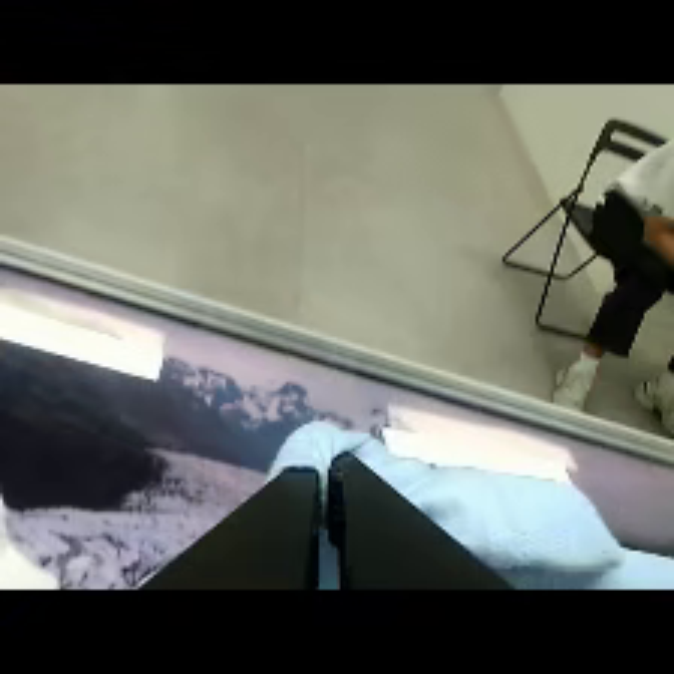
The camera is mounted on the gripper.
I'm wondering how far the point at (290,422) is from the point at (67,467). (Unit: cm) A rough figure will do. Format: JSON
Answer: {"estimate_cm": 31}
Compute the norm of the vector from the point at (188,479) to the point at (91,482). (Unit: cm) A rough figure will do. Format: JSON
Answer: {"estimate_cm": 12}
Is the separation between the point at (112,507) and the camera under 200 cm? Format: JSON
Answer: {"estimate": true}
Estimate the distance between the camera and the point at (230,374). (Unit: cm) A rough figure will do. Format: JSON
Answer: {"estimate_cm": 104}
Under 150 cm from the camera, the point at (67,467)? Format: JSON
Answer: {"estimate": true}
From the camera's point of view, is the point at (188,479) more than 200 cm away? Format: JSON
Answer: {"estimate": false}
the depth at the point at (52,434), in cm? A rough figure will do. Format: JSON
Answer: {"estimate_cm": 86}
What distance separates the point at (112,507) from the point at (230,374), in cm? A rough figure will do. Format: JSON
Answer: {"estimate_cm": 28}
